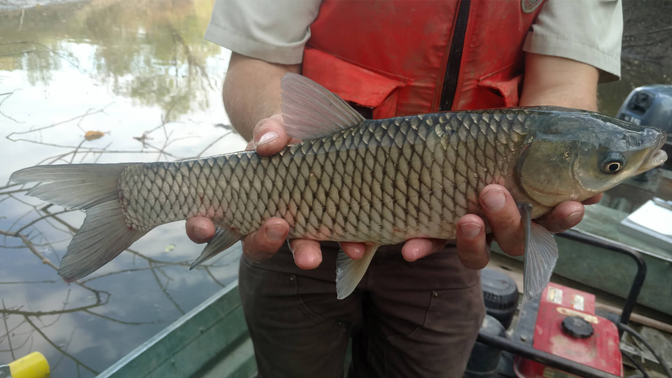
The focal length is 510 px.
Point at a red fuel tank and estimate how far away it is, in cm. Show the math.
Location: (572, 335)
Opposite edges: (536, 323), (620, 351)
Size in the image = √((620 − 536)² + (351 − 323)²) = 89 px
Physical size ≈ 20.0 cm
Depth = focal length × physical size ÷ size in the image = 510 × 20.0 ÷ 89 = 114.6 cm
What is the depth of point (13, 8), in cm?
100.4
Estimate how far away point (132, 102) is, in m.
1.413
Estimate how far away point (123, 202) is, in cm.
70.0
